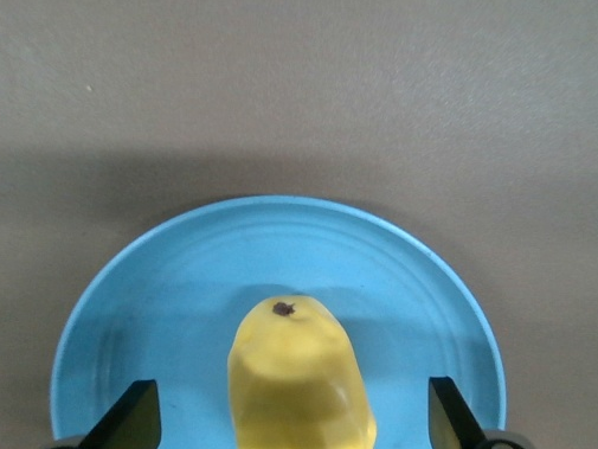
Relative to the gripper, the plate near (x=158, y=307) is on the left.
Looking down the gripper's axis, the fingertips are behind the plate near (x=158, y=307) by 3.9 cm.
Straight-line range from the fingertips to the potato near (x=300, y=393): 1.4 cm.
